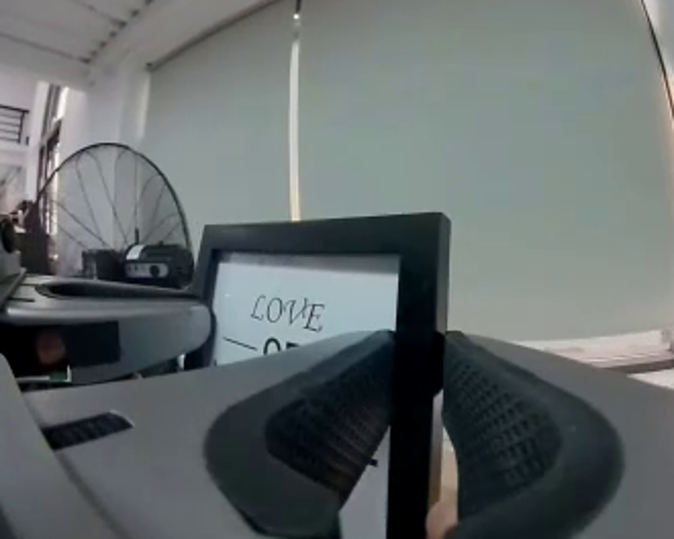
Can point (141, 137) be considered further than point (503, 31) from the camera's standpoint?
Yes

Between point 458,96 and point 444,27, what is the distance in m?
0.414

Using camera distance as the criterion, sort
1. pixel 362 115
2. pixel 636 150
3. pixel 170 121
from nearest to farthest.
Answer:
pixel 636 150 → pixel 362 115 → pixel 170 121

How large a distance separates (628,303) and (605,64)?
43.50 inches

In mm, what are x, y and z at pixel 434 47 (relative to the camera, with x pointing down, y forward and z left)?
(-1104, 1230, -453)

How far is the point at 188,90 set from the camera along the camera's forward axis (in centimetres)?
233.4

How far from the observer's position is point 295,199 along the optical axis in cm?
183.8

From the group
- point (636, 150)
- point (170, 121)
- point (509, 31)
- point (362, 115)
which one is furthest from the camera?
point (170, 121)

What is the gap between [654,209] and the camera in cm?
86.4

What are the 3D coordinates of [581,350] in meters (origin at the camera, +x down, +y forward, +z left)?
(0.523, 1.386, -1.256)

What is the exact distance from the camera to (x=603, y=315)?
3.527 ft

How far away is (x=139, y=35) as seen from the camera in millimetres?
2251

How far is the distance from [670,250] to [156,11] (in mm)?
3923

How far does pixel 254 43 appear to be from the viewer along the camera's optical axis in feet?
6.159

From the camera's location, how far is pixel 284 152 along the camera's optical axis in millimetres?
1830

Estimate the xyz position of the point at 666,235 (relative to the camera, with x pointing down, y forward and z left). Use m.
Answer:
(-0.035, 0.857, -1.362)

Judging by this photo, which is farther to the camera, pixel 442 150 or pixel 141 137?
pixel 141 137

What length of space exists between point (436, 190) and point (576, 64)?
3.015ft

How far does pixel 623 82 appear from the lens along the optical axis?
2.615ft

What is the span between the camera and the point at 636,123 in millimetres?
819

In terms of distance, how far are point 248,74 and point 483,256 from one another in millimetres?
1970

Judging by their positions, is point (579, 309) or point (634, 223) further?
point (579, 309)
